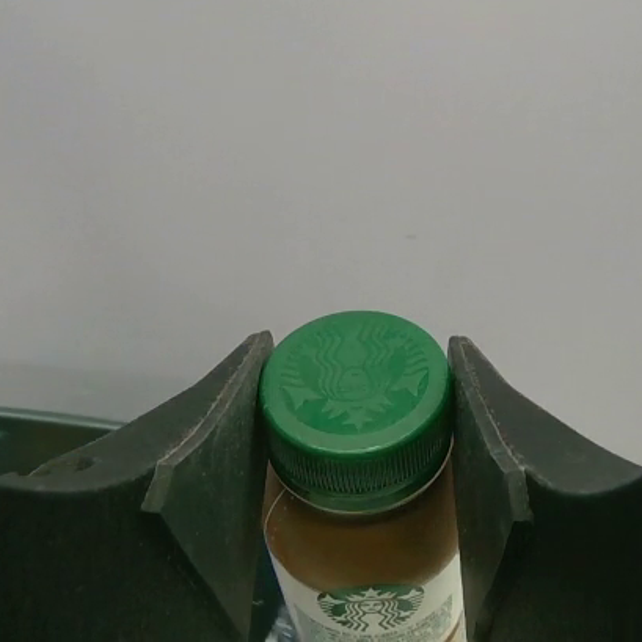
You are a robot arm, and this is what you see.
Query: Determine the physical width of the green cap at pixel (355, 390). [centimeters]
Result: 3.5 cm
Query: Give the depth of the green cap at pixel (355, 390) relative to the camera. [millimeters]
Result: 121 mm
